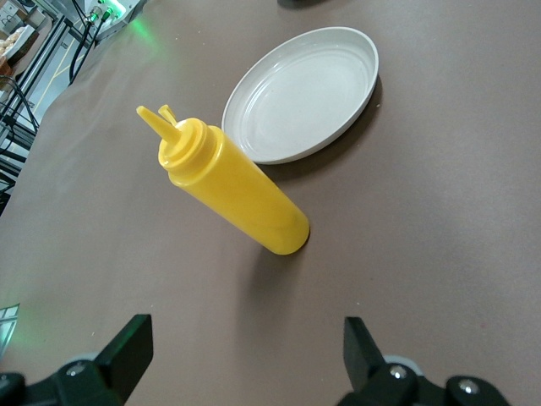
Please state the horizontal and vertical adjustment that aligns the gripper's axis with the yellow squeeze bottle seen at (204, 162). 3.2 cm left; 8.1 cm up
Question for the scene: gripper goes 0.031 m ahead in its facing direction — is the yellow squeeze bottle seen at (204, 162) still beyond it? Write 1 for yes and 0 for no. 1
